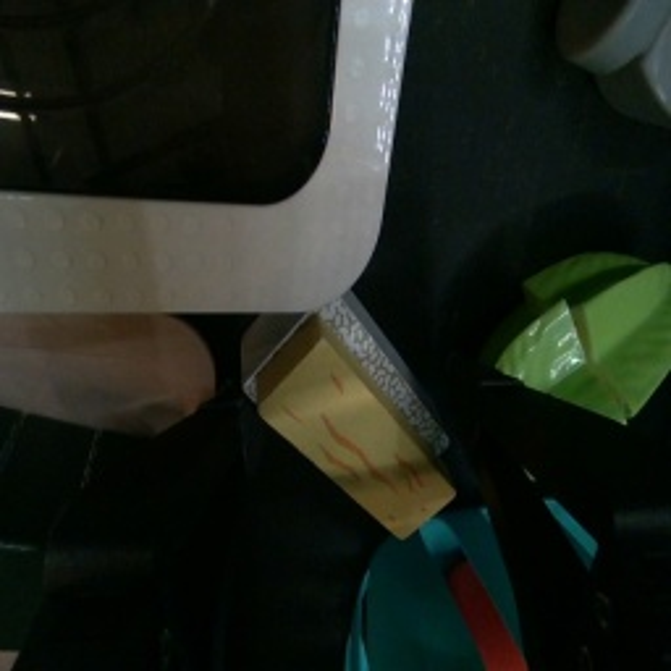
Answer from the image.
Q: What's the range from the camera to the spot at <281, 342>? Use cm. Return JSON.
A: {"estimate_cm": 11.7}
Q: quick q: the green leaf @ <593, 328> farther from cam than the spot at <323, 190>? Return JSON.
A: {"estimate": true}
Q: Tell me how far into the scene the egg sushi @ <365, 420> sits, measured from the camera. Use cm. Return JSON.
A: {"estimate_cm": 12.1}
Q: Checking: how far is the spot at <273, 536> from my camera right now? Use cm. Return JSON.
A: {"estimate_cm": 18.0}
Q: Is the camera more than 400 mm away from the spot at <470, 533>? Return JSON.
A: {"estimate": false}
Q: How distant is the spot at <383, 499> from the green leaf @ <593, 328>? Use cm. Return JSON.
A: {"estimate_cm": 7.8}
